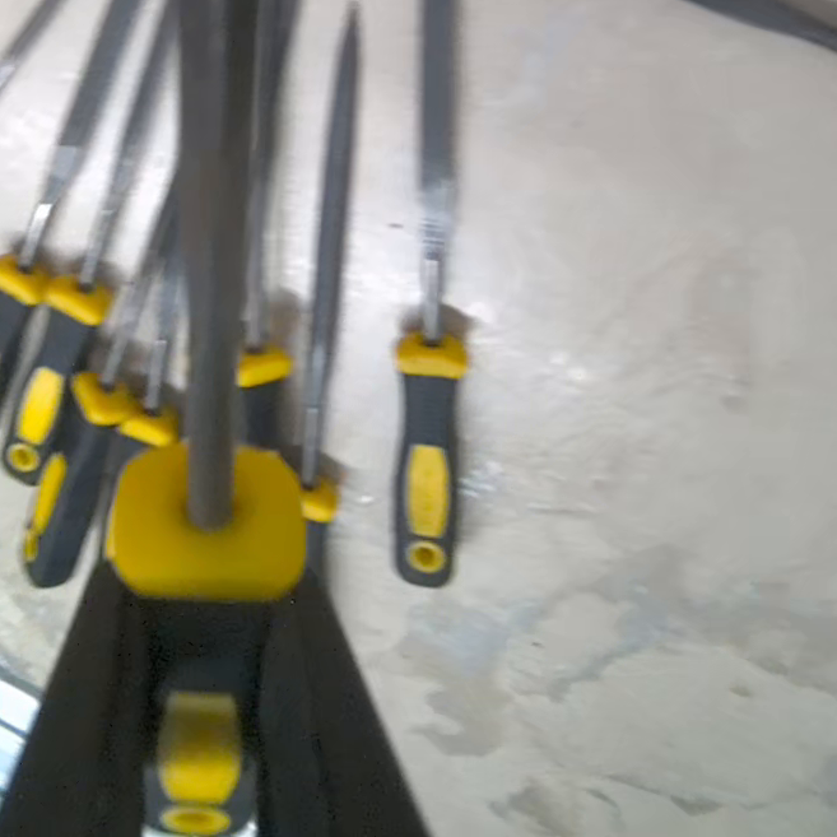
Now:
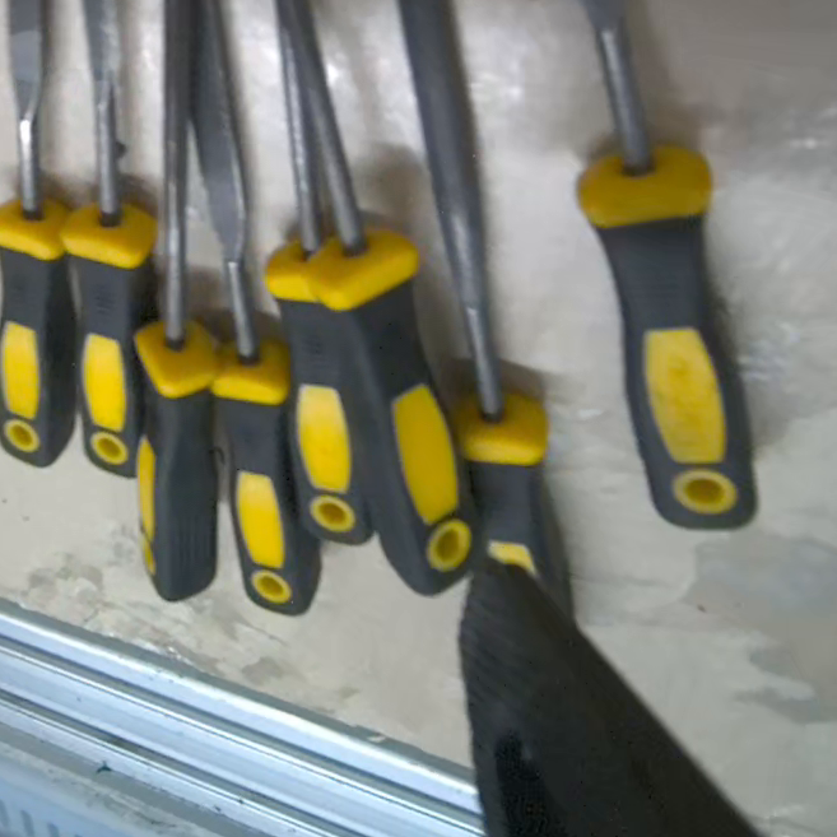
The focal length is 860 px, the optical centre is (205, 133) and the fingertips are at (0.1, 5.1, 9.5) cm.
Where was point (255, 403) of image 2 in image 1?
[147, 444]
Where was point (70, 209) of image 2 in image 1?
[53, 274]
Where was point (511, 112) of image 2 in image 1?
[365, 290]
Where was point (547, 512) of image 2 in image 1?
[324, 563]
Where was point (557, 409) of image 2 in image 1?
[346, 492]
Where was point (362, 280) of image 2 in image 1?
[252, 372]
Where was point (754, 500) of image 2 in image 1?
[453, 573]
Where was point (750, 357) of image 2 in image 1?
[468, 480]
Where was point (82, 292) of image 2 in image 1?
[44, 335]
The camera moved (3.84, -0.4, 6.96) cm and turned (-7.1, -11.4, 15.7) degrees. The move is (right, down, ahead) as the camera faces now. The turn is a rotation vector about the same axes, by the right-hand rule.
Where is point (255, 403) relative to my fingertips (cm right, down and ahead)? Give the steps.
Match in image 1: (147, 444)
Lens distortion: small
Corrected for the turn = (147, 444) rotated by (7.1, 11.4, -15.7) degrees = (387, 314)
Shift in x = 387 − 255 = 132 px
Pixels from centre = 387 − 205 = 182 px
Depth = (focal length × move right − pixels from centre × move ahead) / shift = (860 × 3.84 − 182 × 6.96) / 132 = (3302.4 − 1266.72) / 132 = 2035.68 / 132 = 15.4 cm
Right of the camera ≈ 0.9 cm
Down from the camera ≈ 4.5 cm
From the fingertips = (right, down, depth) − fingertips = (0.9, 4.5, 15.4) − (0.1, 5.1, 9.5) = (0.8, -0.6, 5.9) cm
Would closing now pinch that exact spot? no
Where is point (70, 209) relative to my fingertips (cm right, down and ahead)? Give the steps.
Match in image 1: (53, 274)
Lens distortion: small
Corrected for the turn = (53, 274) rotated by (7.1, 11.4, -15.7) degrees = (253, 178)
Shift in x = 253 − 70 = 183 px
Pixels from centre = 253 − 205 = 48 px
Depth = (focal length × move right − pixels from centre × move ahead) / shift = (860 × 3.84 − 48 × 6.96) / 183 = (3302.4 − 334.08) / 183 = 2968.32 / 183 = 16.2 cm
Right of the camera = (x − centre x) × depth / focal length = (70 − 205) × 16.2 / 860 = -2.5 cm
Down from the camera = (y − centre y) × depth / focal length = (209 − 133) × 16.2 / 860 = 1.4 cm
From the fingertips = (right, down, depth) − fingertips = (-2.5, 1.4, 16.2) − (0.1, 5.1, 9.5) = (-2.6, -3.7, 6.7) cm
Would closing now pinch that exact spot? no
